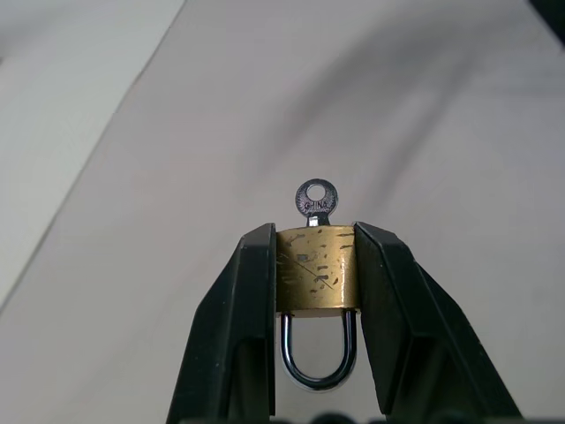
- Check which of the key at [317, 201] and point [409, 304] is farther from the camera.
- The key at [317, 201] is the more distant one.
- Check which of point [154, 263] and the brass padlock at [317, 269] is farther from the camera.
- Point [154, 263] is the more distant one.
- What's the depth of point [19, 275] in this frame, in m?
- Looks like 0.187 m.
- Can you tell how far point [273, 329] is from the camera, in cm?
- I'd say 6.3 cm.
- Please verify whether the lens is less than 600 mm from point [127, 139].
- Yes
